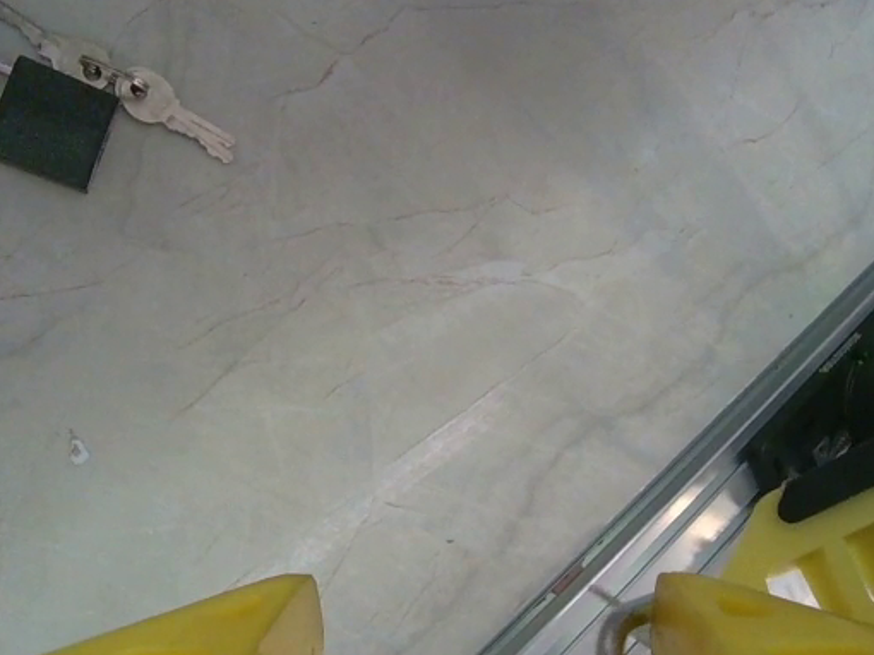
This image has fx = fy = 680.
Operator: robot gripper, avoid the silver key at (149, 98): which vertical image direction?
Robot: Down.
Operator: Gripper should approach the dark padlock. Up or down in the image?
Robot: Up.
Operator: Are the fingertips left or right of the dark padlock from this viewpoint?
Robot: Right.
Operator: Can you say whether the gripper must move left to come in line with the silver key, which is not moving?
Robot: Yes.
Operator: Will the fingertips stop short of the silver key if the gripper is pushed forward 70 mm?
Robot: Yes.
